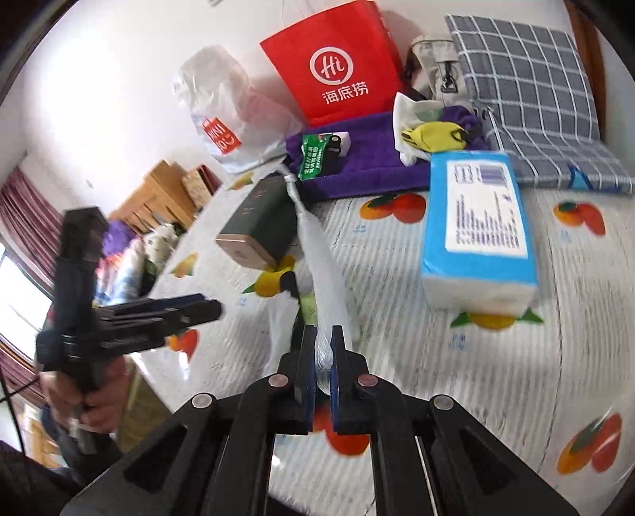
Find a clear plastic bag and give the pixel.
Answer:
(324, 278)

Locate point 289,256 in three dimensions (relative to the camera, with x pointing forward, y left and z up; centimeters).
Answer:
(31.3, 4.3, 1.8)

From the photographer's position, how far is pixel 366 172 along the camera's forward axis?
28.5 centimetres

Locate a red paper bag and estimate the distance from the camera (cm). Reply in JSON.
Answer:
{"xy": [337, 63], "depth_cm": 33.5}

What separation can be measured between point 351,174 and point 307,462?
319 millimetres

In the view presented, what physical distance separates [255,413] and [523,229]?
7.82 inches

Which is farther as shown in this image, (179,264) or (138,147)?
(138,147)

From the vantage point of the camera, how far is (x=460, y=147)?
209 millimetres

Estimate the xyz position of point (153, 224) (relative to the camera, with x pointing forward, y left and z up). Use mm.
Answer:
(1258, 1069, 287)

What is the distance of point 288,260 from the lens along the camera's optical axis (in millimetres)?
310

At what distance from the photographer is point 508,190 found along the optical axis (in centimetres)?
15.6

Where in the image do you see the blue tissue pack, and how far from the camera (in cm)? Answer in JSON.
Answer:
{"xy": [480, 222], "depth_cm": 15.4}

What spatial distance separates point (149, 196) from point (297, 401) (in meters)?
1.293

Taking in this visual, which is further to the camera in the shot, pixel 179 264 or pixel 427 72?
pixel 179 264

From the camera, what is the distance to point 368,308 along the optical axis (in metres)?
0.223

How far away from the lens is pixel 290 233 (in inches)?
12.49

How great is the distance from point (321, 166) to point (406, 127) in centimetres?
14.9

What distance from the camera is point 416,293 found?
0.211m

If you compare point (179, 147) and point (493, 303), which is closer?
point (493, 303)

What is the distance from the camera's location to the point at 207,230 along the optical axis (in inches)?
18.79
